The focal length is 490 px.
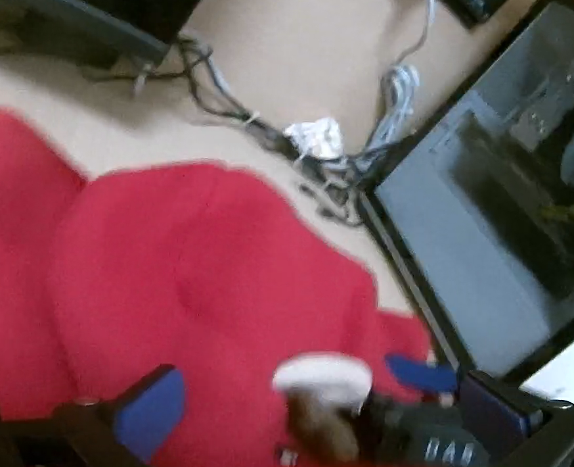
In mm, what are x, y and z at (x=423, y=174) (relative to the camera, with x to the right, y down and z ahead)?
(180, -79, 622)

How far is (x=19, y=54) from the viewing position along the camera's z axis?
0.404 m

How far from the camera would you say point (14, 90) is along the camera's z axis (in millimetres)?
361

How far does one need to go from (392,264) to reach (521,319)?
204 mm

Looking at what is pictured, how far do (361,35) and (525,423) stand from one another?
58.9 cm

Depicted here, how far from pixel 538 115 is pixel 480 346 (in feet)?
0.913

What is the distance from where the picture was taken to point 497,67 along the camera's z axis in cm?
55.9

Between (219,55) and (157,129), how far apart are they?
0.504 feet

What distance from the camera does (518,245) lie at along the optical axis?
49.0 centimetres

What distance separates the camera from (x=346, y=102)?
0.657 metres

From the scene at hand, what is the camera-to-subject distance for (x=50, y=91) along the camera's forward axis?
1.307 ft

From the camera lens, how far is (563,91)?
0.483 m

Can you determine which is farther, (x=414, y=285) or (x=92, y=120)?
(x=414, y=285)

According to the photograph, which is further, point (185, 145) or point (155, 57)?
point (185, 145)

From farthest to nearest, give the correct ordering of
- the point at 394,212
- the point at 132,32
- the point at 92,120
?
the point at 394,212 > the point at 92,120 > the point at 132,32

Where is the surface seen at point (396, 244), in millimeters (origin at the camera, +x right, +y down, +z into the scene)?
(140, 13, 613)

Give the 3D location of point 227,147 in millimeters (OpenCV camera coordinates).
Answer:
(-69, -99, 554)

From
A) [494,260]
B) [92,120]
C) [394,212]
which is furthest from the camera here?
[394,212]

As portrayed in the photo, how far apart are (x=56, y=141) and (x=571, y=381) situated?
0.521 meters

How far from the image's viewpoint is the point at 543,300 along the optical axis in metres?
0.436

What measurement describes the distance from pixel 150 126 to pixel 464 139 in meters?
0.387

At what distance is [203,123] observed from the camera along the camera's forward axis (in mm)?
563

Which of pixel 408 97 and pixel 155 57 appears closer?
pixel 155 57
